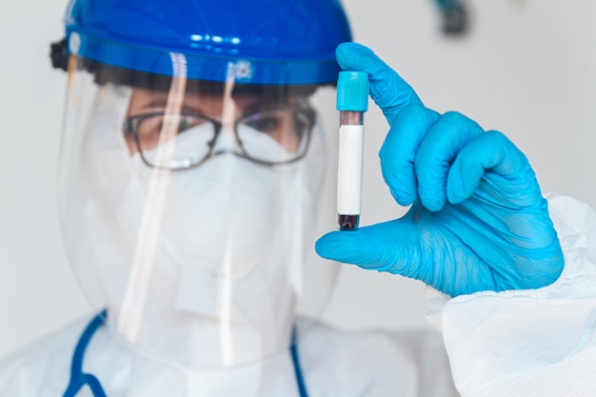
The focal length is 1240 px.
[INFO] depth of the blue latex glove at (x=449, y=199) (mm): 681
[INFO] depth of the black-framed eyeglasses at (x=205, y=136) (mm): 799
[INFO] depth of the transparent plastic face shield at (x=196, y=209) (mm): 799
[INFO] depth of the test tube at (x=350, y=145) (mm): 681
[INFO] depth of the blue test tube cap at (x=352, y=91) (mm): 686
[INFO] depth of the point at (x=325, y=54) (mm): 808
